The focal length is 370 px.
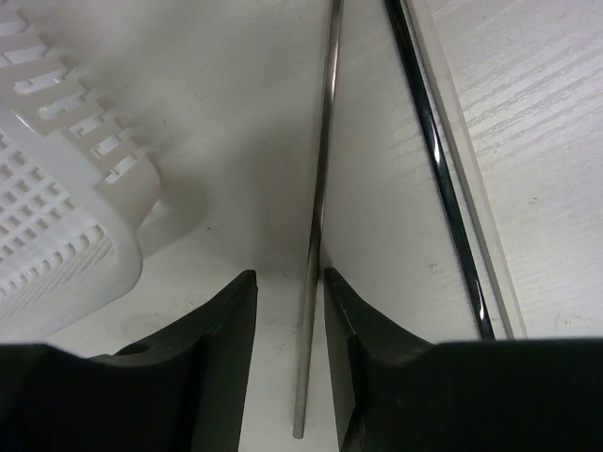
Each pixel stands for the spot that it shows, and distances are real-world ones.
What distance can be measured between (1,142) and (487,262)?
0.180 metres

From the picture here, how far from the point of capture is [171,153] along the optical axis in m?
0.126

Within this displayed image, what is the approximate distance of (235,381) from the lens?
0.099m

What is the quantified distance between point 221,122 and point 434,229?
0.081m

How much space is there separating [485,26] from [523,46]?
12 millimetres

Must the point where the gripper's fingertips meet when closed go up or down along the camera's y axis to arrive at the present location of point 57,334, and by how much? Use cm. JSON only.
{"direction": "down", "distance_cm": 3.8}

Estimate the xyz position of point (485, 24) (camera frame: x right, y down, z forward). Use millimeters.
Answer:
(47, -52, 94)

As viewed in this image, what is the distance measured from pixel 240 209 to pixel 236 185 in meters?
0.010

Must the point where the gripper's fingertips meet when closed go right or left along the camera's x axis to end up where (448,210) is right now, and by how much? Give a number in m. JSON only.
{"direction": "right", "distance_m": 0.054}

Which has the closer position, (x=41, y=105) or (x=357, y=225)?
(x=41, y=105)

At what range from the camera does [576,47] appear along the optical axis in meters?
0.095

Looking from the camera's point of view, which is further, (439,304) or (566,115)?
(439,304)

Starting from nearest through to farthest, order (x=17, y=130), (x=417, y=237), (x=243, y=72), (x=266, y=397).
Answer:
1. (x=17, y=130)
2. (x=243, y=72)
3. (x=417, y=237)
4. (x=266, y=397)

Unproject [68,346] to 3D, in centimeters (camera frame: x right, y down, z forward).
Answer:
(-13.0, 6.5, 20.3)

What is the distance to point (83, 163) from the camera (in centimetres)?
9.2

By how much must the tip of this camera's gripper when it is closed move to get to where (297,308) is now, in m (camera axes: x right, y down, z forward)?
(0.003, 0.016, 0.014)

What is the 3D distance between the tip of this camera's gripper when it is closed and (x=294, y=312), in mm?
24

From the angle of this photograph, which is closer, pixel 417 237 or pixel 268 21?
pixel 268 21

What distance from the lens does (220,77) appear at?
4.32 inches

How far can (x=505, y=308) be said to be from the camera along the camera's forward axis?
0.149 m

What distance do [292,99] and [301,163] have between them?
21mm

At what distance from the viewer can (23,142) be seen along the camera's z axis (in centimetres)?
8.6

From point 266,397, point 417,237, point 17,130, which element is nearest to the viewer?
point 17,130

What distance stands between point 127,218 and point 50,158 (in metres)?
0.023

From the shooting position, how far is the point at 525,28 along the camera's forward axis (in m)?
0.093

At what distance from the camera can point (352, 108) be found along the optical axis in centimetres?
11.1

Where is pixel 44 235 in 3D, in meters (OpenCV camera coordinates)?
(-0.107, 0.003, 0.152)
